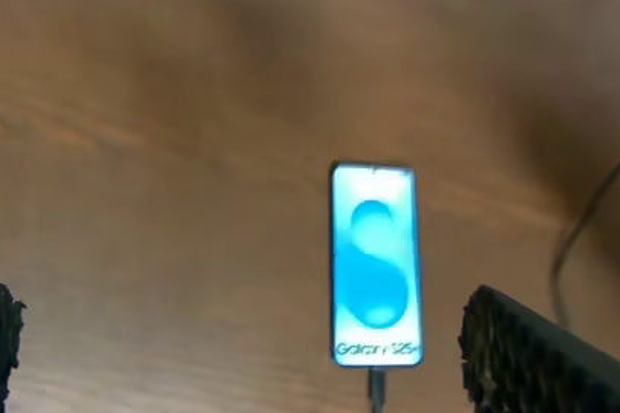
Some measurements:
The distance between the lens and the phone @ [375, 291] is 397 mm.
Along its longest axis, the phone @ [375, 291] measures 159 mm.
